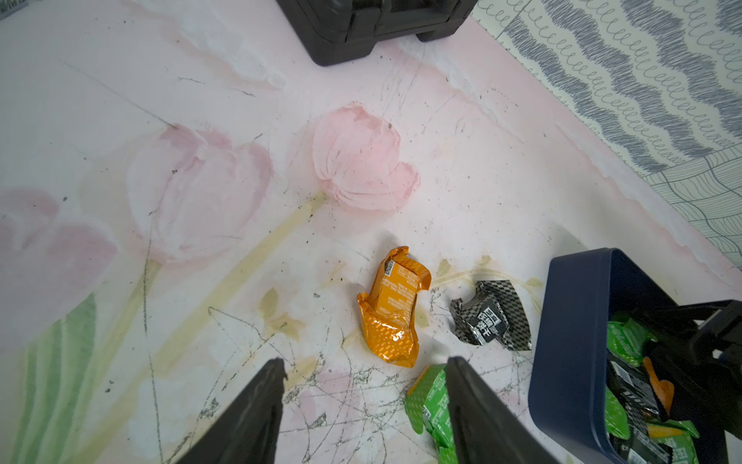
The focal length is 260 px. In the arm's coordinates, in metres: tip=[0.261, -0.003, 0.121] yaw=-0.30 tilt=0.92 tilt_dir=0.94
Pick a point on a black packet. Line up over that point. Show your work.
Black packet: at (490, 318)
Where the gripper would land: (307, 355)
Error right in the image ≈ 0.157 m
Error up in the image ≈ 0.026 m
Image right, in the arm's axes = (cos(yaw), sin(yaw)) = (cos(-0.30), sin(-0.30)) = (0.955, -0.296)
Image up, in the arm's axes = (-sin(yaw), cos(yaw)) = (0.296, 0.955)
Move = error right × image right + error up × image up = 0.157 × (0.955, -0.296) + 0.026 × (0.296, 0.955) = (0.158, -0.022) m
Target = tip + move = (0.261, -0.003) + (0.158, -0.022) = (0.419, -0.025) m
Length of the move = √(0.158² + (-0.022)²) = 0.160 m
Lined up before the move (within 0.02 m)? 0.160 ≥ 0.02, so no
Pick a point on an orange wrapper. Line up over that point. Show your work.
Orange wrapper: at (403, 276)
Where the gripper would land: (307, 355)
Error right in the image ≈ 0.069 m
Error up in the image ≈ 0.055 m
Image right, in the arm's axes = (cos(yaw), sin(yaw)) = (cos(-0.30), sin(-0.30)) = (0.955, -0.296)
Image up, in the arm's axes = (-sin(yaw), cos(yaw)) = (0.296, 0.955)
Move = error right × image right + error up × image up = 0.069 × (0.955, -0.296) + 0.055 × (0.296, 0.955) = (0.082, 0.032) m
Target = tip + move = (0.261, -0.003) + (0.082, 0.032) = (0.343, 0.029) m
Length of the move = √(0.082² + 0.032²) = 0.088 m
Lined up before the move (within 0.02 m)? 0.088 ≥ 0.02, so no
